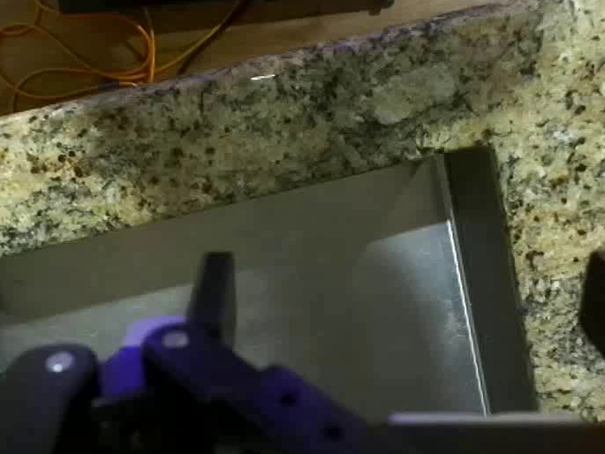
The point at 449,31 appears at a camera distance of 48.8 cm.
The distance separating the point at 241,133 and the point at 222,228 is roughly 18.1 cm.
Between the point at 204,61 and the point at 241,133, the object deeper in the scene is the point at 204,61.
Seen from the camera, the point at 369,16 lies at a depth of 166.1 cm.
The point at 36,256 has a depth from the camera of 64.8 cm.
